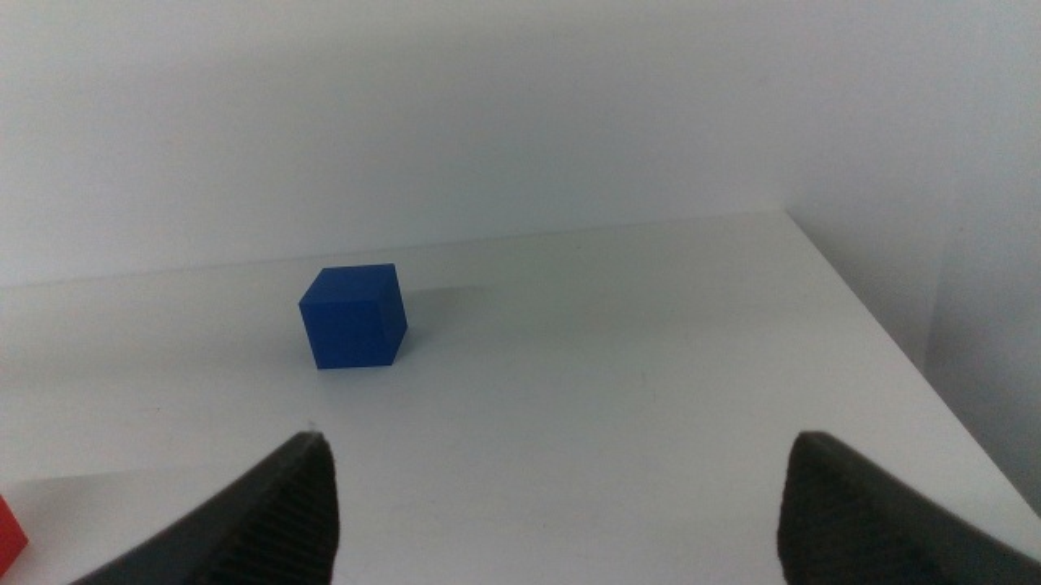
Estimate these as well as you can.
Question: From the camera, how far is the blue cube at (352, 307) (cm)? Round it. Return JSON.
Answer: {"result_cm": 46}

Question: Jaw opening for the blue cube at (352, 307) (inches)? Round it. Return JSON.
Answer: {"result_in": 3}

